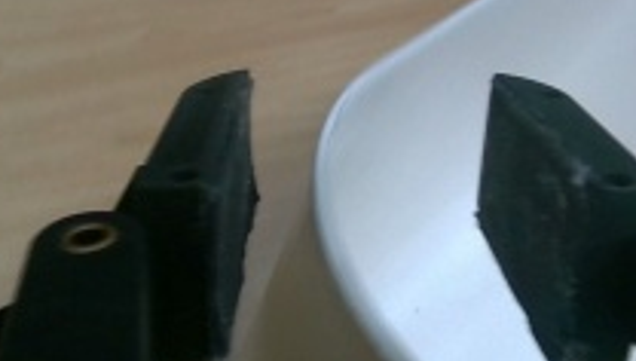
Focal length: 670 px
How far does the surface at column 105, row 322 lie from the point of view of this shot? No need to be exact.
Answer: It's 6 centimetres away.
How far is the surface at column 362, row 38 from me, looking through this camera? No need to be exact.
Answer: Maybe 35 centimetres.
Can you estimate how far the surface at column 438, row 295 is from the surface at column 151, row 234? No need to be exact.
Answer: ~19 centimetres
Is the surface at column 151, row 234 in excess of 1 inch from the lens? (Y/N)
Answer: Y
